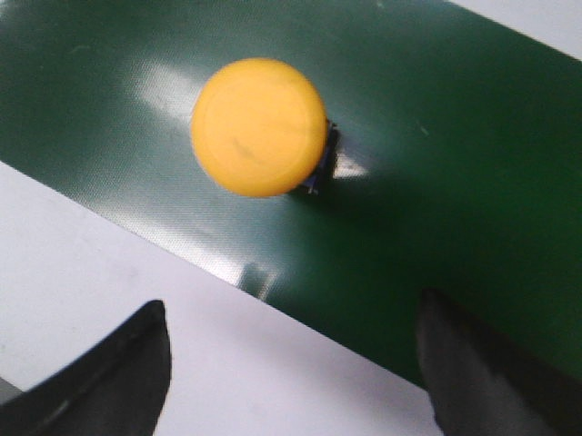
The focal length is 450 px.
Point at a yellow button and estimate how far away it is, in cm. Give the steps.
Position in the image: (259, 124)
Endpoints: (258, 58), (258, 196)
Apparent size = 196 - 58 = 138 px
Actual size ≈ 3.2 cm
Distance from the camera = focal length · actual size / apparent size = 450 · 3.2 / 138 = 10.4 cm
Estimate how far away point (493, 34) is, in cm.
18.0
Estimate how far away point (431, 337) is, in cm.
10.4
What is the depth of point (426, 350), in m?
0.108
